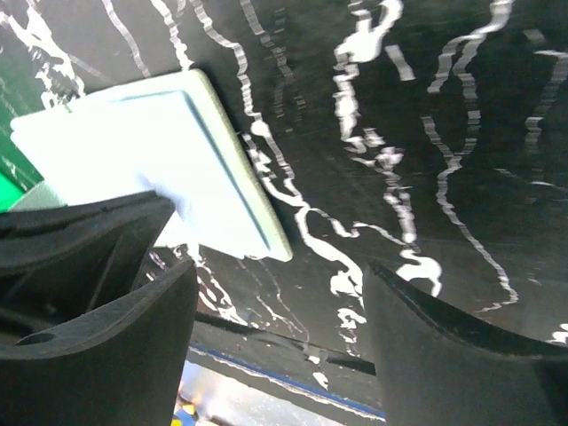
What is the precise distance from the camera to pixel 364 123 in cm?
13.1

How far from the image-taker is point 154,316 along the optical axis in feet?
0.322

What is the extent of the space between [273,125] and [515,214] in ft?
0.300

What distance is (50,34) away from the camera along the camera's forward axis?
7.11 inches

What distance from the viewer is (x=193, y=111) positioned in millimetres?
166

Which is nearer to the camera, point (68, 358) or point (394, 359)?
point (68, 358)

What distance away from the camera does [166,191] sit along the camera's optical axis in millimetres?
222

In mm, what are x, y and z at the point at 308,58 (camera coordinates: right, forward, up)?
(8, 125, 50)

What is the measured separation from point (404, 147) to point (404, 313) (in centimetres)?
5.9

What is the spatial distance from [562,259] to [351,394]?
0.237 m

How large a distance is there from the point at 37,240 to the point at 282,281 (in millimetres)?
132

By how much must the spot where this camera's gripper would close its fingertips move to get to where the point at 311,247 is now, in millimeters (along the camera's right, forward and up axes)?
(22, 48, 2)

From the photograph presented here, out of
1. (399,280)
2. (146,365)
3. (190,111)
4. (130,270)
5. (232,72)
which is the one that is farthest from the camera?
(130,270)

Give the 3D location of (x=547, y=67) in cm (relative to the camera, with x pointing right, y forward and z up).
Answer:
(6.5, 9.5, 3.6)

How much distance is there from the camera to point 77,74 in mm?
192

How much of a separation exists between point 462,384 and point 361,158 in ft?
0.299

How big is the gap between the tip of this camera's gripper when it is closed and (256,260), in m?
0.086

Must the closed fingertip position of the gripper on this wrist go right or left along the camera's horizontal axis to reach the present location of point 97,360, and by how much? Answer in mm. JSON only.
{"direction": "left", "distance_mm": 26}

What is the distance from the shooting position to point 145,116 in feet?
0.599

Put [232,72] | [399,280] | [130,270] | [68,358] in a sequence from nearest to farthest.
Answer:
[68,358]
[399,280]
[232,72]
[130,270]

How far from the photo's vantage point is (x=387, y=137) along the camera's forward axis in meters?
0.131

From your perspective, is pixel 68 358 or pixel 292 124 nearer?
pixel 68 358

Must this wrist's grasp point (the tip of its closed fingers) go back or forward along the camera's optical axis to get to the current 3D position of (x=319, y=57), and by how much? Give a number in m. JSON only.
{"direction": "back", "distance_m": 0.026}

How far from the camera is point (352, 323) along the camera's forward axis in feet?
0.756

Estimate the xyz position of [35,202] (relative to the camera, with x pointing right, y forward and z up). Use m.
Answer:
(-0.176, 0.270, 0.007)

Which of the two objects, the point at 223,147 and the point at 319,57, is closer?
the point at 319,57

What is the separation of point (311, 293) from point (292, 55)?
14.4 cm
